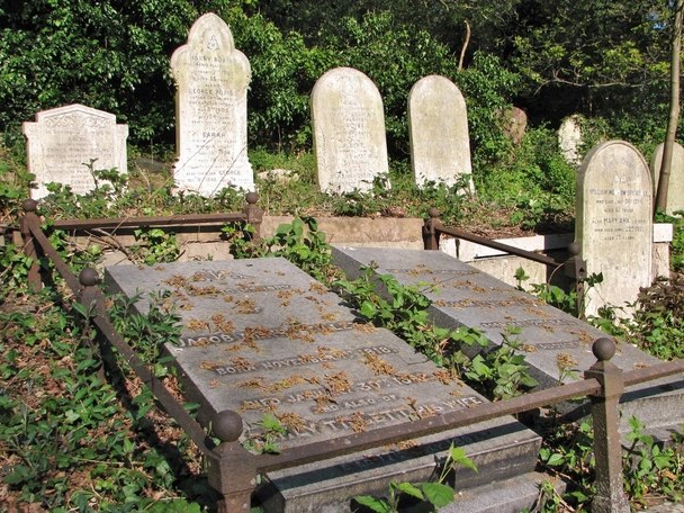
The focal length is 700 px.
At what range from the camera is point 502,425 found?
354 cm

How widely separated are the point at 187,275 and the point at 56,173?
107 inches

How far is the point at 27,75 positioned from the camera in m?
11.3

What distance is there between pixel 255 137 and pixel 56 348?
973cm

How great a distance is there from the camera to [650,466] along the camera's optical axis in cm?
369

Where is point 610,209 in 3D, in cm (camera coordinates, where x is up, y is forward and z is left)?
(47, 701, -269)

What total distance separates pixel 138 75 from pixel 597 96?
438 inches

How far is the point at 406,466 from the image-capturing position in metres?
3.09

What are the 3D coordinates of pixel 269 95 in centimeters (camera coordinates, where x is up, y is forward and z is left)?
(295, 1280, 133)

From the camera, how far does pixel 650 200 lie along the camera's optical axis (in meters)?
7.39

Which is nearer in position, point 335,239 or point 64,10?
point 335,239

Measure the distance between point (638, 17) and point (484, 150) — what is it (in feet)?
15.3

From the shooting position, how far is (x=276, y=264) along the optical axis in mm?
5385

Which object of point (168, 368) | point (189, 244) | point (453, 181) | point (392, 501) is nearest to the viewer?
point (392, 501)

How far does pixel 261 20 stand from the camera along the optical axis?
507 inches

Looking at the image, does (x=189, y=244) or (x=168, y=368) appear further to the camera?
(x=189, y=244)

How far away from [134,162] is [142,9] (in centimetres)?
333

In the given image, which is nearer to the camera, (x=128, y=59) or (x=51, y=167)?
(x=51, y=167)

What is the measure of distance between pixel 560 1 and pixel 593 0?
3.82 ft

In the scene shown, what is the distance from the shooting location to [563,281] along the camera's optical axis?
7.36m

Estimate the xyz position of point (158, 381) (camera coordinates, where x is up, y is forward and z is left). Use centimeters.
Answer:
(-56, 312, 82)

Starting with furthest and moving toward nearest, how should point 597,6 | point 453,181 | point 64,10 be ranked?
point 597,6 > point 64,10 > point 453,181

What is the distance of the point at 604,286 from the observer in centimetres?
704
